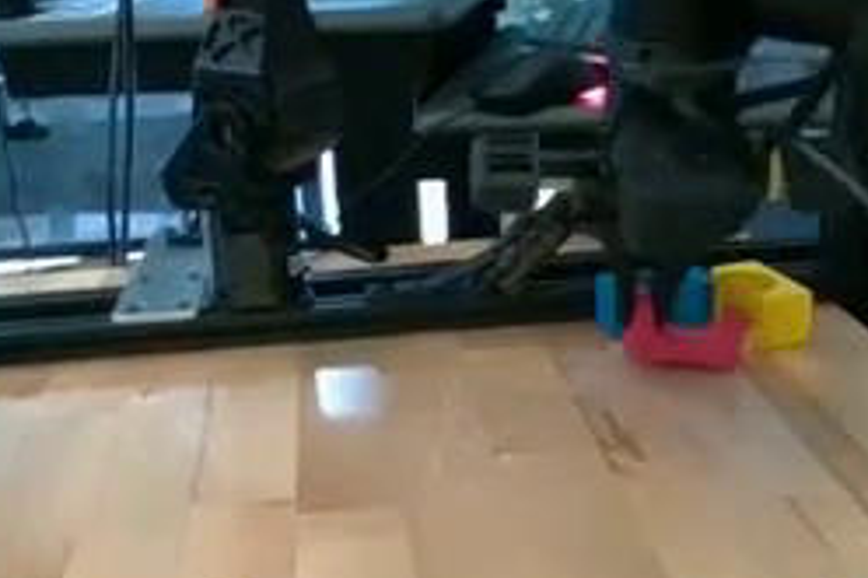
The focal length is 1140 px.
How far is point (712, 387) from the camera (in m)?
0.589
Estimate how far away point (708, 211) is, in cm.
51.3
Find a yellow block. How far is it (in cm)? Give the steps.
Position in the image: (761, 292)
Opposite edges: (719, 306), (810, 306)
Apparent size = 810 - 719 = 91 px
Real size ≈ 4.8 cm
Distance = focal length · real size / apparent size = 1140 · 4.8 / 91 = 60.1 cm
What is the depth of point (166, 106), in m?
1.015
